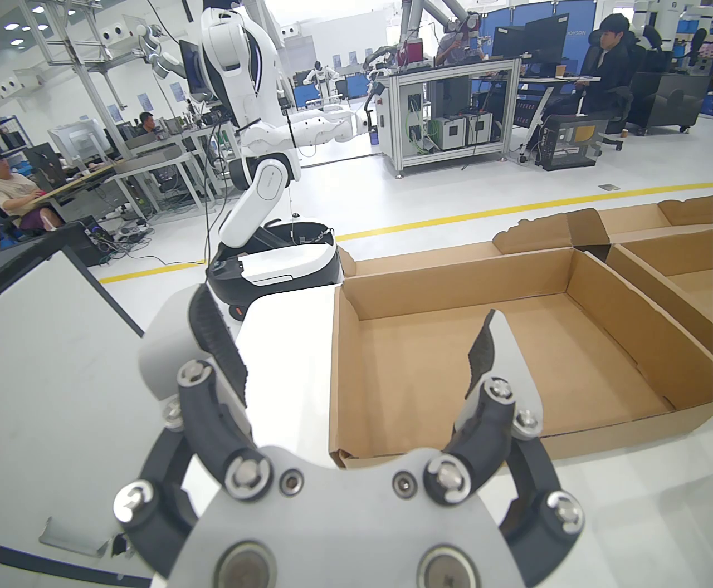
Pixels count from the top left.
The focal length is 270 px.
How much more remote from the camera is the point at column 529, row 179 than the cardboard box located at column 611, row 344?
2.09 meters

